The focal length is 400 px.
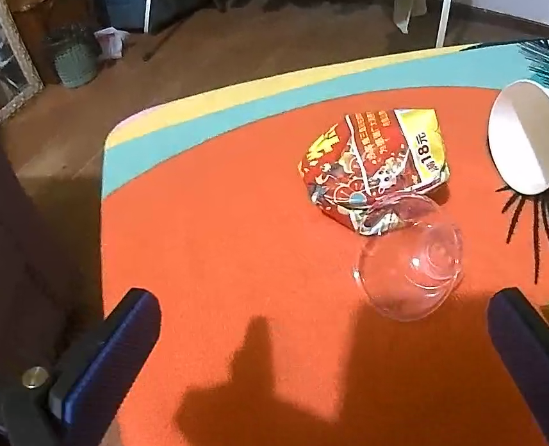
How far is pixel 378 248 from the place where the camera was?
21.0 centimetres

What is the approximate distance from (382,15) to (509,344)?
83.44 inches

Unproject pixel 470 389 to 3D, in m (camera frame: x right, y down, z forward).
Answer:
(0.086, 0.078, 0.152)

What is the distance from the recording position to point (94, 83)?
62.64 inches

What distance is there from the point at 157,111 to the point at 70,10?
5.898 ft

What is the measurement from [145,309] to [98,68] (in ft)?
6.275

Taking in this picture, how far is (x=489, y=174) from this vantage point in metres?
0.239

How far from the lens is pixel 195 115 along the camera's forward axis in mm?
317

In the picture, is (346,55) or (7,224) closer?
(7,224)

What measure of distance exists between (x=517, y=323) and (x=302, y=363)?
10.9cm

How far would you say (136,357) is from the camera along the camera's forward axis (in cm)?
9.5

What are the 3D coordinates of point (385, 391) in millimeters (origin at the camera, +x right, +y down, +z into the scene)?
(47, 76, 159)

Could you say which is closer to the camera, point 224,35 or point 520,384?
point 520,384

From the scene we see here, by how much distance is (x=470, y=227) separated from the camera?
21.2cm

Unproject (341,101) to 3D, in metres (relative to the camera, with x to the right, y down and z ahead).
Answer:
(0.054, -0.100, 0.312)

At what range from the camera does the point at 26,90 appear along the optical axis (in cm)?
155.6

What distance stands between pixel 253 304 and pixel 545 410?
150 mm

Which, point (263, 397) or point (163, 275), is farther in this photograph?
point (163, 275)

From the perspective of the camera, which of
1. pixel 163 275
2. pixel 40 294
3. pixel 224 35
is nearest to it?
pixel 163 275

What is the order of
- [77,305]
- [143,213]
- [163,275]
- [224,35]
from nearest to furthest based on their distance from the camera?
1. [163,275]
2. [143,213]
3. [77,305]
4. [224,35]

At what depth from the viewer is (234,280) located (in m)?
0.207

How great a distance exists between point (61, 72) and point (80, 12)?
0.385m

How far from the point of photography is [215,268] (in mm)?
214
